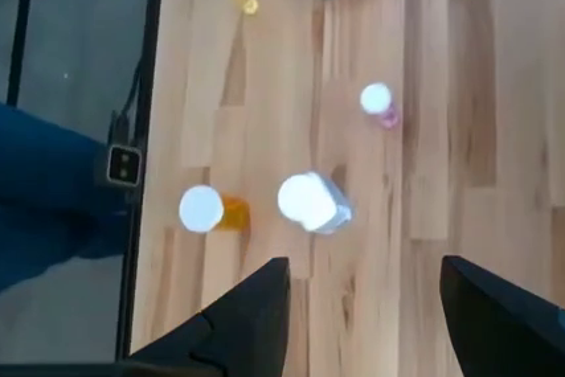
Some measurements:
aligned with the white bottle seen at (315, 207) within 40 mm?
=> No
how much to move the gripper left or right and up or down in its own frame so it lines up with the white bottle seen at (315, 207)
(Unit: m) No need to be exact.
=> To center the white bottle seen at (315, 207) on the tool axis, the gripper moves 0.02 m to the left and 0.08 m down.
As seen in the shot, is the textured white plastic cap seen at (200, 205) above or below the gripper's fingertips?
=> The textured white plastic cap seen at (200, 205) appears above the gripper's fingertips in the shot.
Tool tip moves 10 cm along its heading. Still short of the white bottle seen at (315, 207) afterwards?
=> Yes
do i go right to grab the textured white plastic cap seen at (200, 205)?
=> No
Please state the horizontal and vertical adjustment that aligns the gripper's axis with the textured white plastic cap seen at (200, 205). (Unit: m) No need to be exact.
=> It's 0.14 m to the left and 0.10 m down.
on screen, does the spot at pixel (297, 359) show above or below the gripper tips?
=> In the picture, the spot at pixel (297, 359) is below the gripper tips.
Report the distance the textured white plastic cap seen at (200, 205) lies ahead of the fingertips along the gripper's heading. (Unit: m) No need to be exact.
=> 0.29 m more.
